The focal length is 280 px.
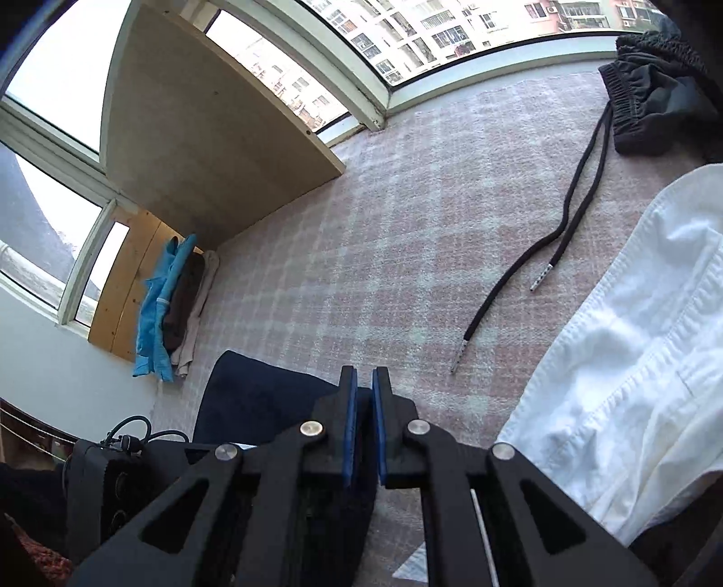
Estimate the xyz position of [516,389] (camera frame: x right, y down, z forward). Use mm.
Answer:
(72, 41, 109)

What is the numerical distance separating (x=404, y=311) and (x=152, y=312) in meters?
0.545

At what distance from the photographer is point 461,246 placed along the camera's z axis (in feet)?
0.540

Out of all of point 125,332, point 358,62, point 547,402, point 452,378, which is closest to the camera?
point 547,402

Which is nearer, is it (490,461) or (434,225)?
(490,461)

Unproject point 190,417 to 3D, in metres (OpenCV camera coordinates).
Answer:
(-0.283, 0.191, 0.364)

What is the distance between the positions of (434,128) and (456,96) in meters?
0.062

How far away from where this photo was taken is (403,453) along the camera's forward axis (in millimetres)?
73

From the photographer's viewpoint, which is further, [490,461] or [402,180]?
[402,180]

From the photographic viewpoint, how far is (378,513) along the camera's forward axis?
0.413 ft

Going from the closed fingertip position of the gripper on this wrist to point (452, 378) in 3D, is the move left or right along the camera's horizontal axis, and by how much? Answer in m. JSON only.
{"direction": "right", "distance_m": 0.046}

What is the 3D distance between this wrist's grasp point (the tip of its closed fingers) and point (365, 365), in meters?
0.051

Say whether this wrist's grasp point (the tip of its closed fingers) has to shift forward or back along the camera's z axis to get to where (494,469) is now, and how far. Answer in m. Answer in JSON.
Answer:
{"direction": "back", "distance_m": 0.070}

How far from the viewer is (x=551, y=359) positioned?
10.2 cm

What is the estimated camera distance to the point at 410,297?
176 mm

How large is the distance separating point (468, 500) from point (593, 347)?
9.1 centimetres

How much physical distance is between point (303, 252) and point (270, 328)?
9.0 cm

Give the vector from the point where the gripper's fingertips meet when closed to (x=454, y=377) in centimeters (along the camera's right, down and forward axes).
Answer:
(4.7, 0.3, 0.5)

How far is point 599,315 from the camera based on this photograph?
0.091 meters

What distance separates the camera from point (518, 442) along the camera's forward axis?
0.097 m

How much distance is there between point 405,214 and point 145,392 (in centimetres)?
91.1

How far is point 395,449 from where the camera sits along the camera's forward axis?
7.4 cm

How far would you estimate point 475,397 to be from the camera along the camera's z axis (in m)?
0.122

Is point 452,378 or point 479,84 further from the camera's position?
point 479,84

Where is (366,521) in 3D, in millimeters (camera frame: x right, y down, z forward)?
(3, 131, 127)

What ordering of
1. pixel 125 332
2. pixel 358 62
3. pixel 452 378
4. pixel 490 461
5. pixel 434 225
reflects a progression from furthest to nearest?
1. pixel 125 332
2. pixel 358 62
3. pixel 434 225
4. pixel 452 378
5. pixel 490 461

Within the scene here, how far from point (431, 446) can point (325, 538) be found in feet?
0.437
